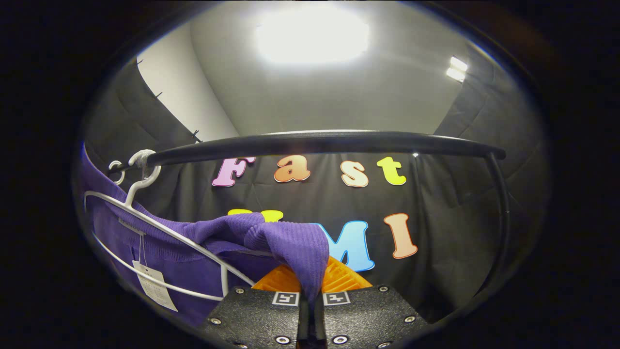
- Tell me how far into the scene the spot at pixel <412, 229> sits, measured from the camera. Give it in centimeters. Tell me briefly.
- The distance from the camera to the spot at pixel <412, 229> is 69.9 cm.
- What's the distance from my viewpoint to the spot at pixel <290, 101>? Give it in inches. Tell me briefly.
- From the viewpoint of this photo, the spot at pixel <290, 101> is 77.7 in away.
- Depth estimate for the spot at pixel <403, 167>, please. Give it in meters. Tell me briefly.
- The spot at pixel <403, 167> sits 1.030 m from the camera.
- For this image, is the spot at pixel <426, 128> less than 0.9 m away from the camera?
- no
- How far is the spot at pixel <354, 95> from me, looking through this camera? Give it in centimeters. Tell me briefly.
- The range from the camera to the spot at pixel <354, 95> is 184.4 cm.
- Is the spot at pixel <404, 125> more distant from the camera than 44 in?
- yes
